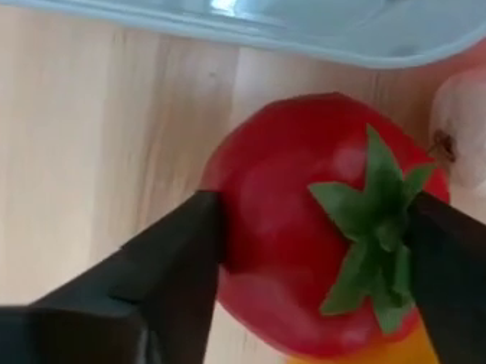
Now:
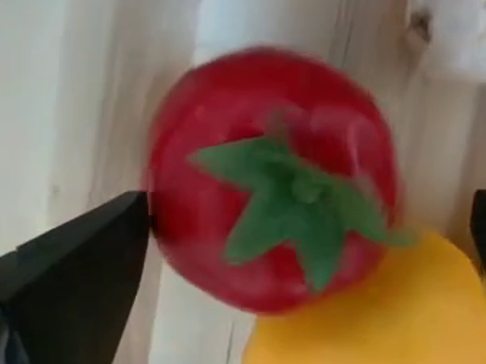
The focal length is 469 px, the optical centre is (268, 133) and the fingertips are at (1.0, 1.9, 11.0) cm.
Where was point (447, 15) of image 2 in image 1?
[471, 141]
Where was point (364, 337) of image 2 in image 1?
out of view
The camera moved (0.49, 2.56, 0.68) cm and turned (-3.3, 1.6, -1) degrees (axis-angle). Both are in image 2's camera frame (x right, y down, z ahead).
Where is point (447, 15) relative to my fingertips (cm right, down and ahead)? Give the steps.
Match in image 1: (471, 141)
Lens distortion: small
Without the rotation = (471, 141) rotated by (3.3, -1.6, 1) degrees = (456, 117)
Shift in y = 117 − 15 = 102 px
Pixels from centre = 117 − 133 = -16 px
Depth = (focal length × move down − pixels from centre × move ahead) / shift = (469 × 2.56 − (-16) × 0.68) / 102 = (1200.64 − (-10.88)) / 102 = 1211.52 / 102 = 11.9 cm
Right of the camera = (x − centre x) × depth / focal length = (447 − 268) × 11.9 / 469 = 4.5 cm
Down from the camera = (y − centre y) × depth / focal length = (15 − 133) × 11.9 / 469 = -3.0 cm
Offset = (right, down, depth) − fingertips = (4.5, -3.0, 11.9) − (1.0, 1.9, 11.0) = (3.5, -4.9, 0.9) cm
If I closed now, would that point be between the fingertips? no
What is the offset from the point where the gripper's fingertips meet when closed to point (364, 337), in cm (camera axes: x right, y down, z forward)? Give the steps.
Match in image 1: out of view, so can't triangulate
Depth ≈ 12.5 cm
Right of the camera = (x − centre x) × depth / focal length = (364 − 268) × 12.5 / 469 = 2.6 cm
Down from the camera = (y − centre y) × depth / focal length = (337 − 133) × 12.5 / 469 = 5.4 cm
Offset = (right, down, depth) − fingertips = (2.6, 5.4, 12.5) − (1.0, 1.9, 11.0) = (1.6, 3.5, 1.5) cm
If I closed now, would that point be between the fingertips? no
